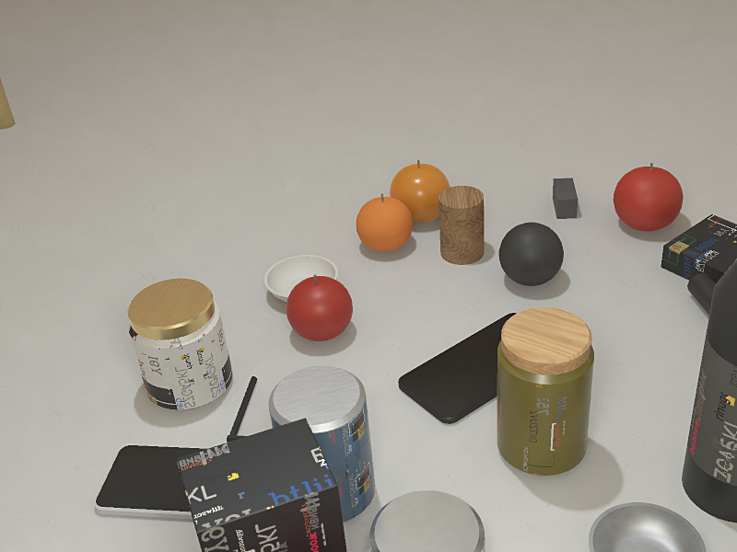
depth at the hex key @ (241, 411): 84.0 centimetres
real distance the cylinder @ (462, 224) to the bowl @ (297, 271): 18.7 centimetres
the surface at (674, 168) ↔ the surface at (660, 400) distance: 43.1 centimetres
the cylinder @ (462, 224) distance from viewpoint: 98.5 centimetres
farther item, the surface at (674, 168) vs the surface at (310, 318): The surface at (674, 168)
the bowl @ (297, 271) depth: 101.4 centimetres
more remote of the surface at (660, 400) and the surface at (402, 185): The surface at (402, 185)
